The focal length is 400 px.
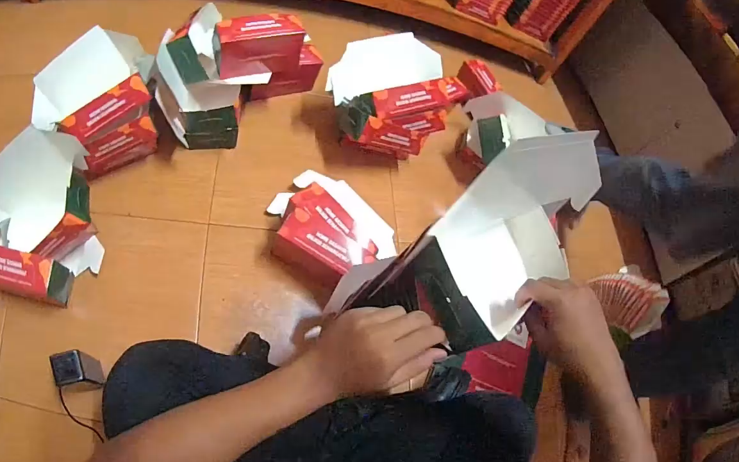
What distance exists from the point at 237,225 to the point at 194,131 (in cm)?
21.8

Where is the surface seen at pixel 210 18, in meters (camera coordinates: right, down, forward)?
(-0.363, -0.507, 0.780)

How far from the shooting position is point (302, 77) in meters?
0.891

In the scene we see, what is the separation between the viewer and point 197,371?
0.372m

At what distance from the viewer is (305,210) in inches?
26.80

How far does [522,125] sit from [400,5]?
0.550 meters

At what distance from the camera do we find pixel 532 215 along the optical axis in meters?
0.460

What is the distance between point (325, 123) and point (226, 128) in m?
0.282

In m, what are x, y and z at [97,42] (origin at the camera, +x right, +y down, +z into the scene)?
(-0.503, -0.360, 0.547)

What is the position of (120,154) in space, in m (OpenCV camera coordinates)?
(-0.478, -0.150, 0.644)

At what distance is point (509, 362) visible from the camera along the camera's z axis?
2.627ft

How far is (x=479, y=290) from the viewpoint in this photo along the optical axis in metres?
0.450

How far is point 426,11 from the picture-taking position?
1.162 m

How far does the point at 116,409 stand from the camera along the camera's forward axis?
341mm

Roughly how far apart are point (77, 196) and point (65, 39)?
3.100ft

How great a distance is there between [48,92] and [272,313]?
63.9 centimetres

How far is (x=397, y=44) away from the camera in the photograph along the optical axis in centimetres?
82.6
